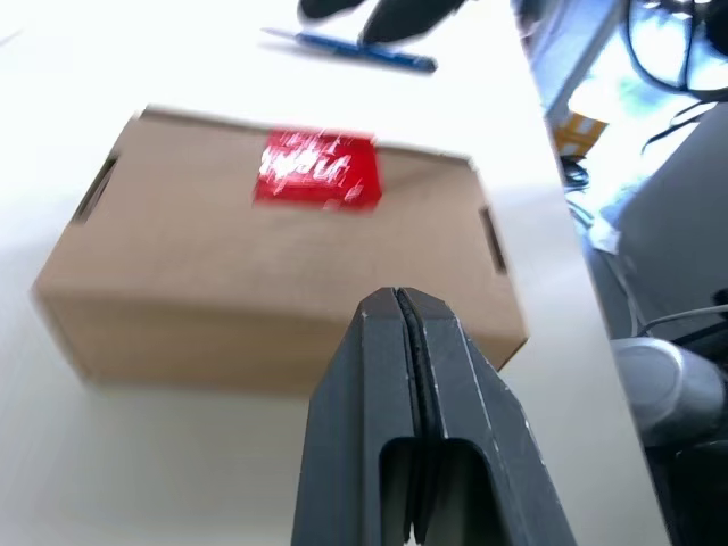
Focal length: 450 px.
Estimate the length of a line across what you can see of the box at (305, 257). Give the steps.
Physical size ~ 15.8 cm
Endpoints: (59, 240), (505, 271)
Apparent size = sqrt((505 - 59)**2 + (271 - 240)**2) = 447 px
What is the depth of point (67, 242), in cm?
14.4
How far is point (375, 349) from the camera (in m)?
0.067
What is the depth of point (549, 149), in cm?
36.9
